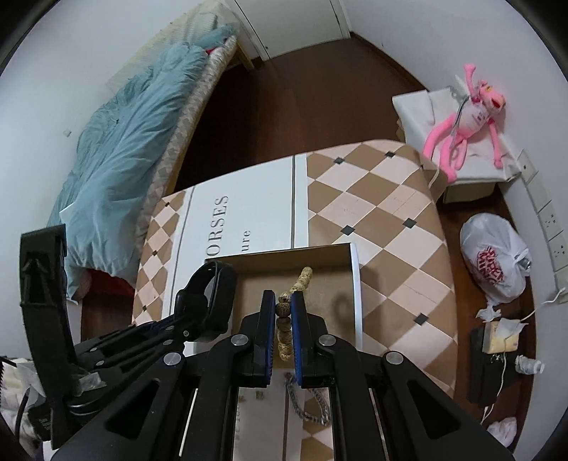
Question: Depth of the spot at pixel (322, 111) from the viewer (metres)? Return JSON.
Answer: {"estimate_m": 1.034}

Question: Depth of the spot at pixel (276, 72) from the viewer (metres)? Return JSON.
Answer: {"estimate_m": 1.433}

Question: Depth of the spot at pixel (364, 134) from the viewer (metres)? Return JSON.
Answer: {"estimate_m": 0.877}

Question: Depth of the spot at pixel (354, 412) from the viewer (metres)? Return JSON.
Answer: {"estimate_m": 0.042}

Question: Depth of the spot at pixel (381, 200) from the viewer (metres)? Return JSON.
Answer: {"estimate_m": 0.273}

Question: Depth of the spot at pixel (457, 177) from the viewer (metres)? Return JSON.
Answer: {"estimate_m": 0.451}

